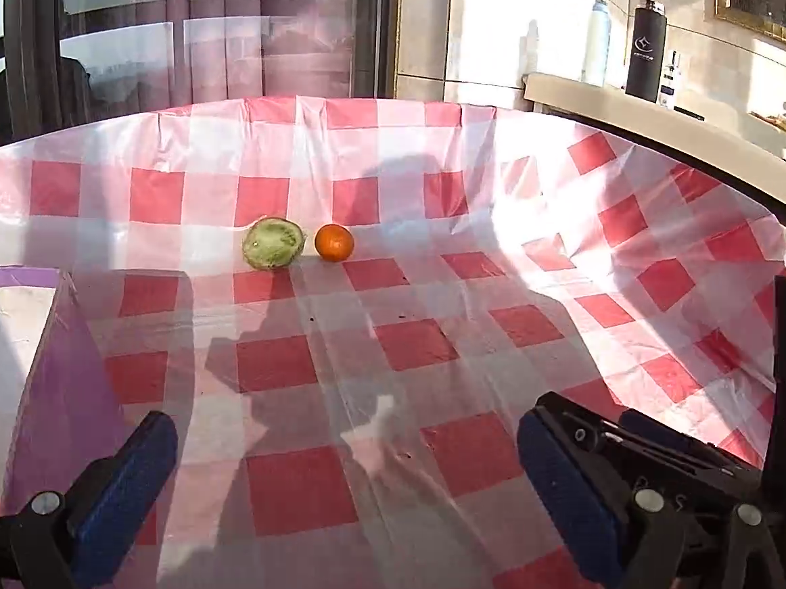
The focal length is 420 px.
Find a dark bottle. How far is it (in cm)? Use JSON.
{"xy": [647, 51], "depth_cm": 48.8}
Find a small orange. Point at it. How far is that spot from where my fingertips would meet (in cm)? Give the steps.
Where the fingertips would meet: at (349, 406), depth ≈ 13.1 cm
Small orange: at (335, 243), depth ≈ 42.3 cm
Ahead = object depth - fingertip depth = 42.3 - 13.1 = 29.2 cm
Right of the fingertips ≈ -1.5 cm
Down from the fingertips ≈ -9.0 cm
Distance = √(ahead² + right² + down²) = √(29.2² + (-1.5)² + (-9.0)²) = 30.6 cm
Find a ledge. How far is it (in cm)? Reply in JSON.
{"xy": [690, 137], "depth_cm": 41.4}
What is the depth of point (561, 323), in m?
0.36
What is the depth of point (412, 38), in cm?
55.8
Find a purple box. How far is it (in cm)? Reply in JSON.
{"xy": [61, 387], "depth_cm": 14.6}
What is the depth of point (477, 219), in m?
0.49
